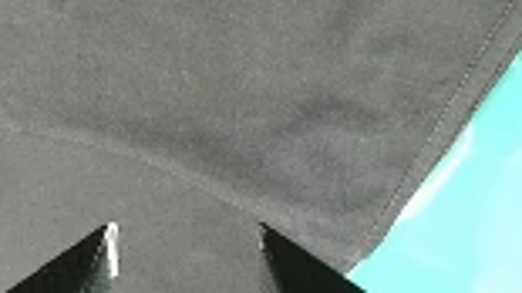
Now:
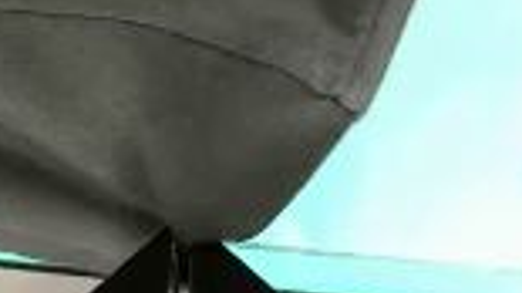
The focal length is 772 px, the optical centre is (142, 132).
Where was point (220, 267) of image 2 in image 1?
on the gripper
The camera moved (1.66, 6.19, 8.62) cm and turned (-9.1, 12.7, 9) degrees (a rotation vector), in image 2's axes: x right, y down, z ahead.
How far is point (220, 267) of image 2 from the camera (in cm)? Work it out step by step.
Match in image 1: it moves with the camera, so can't triangulate
Depth by eye ≈ 14.2 cm
